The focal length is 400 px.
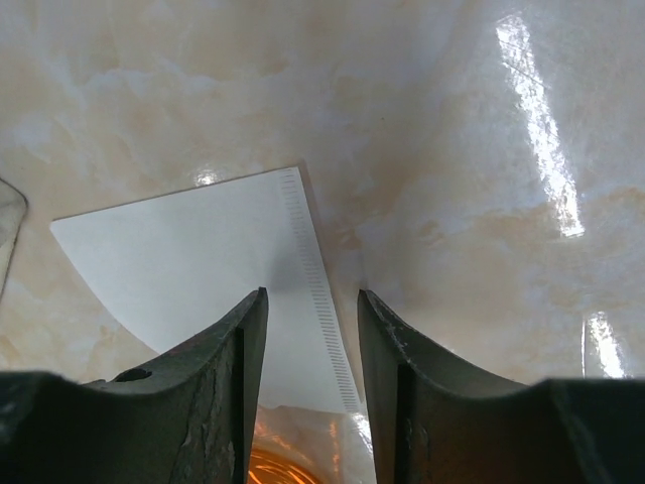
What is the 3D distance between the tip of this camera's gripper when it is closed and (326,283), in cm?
0.8

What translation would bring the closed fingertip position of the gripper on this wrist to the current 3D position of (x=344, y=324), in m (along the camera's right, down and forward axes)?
(0.012, 0.011, 0.010)

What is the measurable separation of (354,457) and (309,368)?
6.1cm

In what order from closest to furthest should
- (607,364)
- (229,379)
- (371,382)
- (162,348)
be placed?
1. (229,379)
2. (371,382)
3. (607,364)
4. (162,348)

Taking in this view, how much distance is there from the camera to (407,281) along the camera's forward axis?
0.143 m

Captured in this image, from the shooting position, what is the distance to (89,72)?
0.438 ft

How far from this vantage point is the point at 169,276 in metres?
0.168

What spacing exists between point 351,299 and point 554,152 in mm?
83

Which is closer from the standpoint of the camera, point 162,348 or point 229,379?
point 229,379

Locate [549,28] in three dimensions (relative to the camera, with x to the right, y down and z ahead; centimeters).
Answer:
(5.8, -5.5, 10.0)

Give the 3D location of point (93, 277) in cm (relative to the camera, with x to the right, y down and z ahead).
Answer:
(-10.5, 1.5, 17.9)

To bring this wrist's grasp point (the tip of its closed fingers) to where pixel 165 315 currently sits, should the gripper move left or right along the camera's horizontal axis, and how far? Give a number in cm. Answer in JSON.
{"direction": "left", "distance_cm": 6.8}

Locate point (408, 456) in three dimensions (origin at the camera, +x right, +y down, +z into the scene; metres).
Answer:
(0.015, 0.037, 0.069)

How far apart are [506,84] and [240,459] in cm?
12.0

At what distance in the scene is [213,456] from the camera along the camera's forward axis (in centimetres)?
7.2

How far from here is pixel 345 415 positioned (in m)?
0.184

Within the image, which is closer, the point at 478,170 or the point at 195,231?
the point at 478,170

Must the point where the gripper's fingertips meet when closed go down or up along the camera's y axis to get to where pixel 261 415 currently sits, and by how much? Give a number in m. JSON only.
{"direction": "down", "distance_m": 0.066}

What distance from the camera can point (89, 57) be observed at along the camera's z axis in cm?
13.1

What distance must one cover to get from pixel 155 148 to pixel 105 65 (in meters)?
0.031

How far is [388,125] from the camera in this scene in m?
0.120

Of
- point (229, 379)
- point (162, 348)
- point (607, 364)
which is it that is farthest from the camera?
point (162, 348)

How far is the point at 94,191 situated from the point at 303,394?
0.126m

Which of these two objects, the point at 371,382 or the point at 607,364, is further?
the point at 607,364

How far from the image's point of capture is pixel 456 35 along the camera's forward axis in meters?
0.105

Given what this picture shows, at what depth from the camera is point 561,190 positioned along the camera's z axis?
0.117 metres
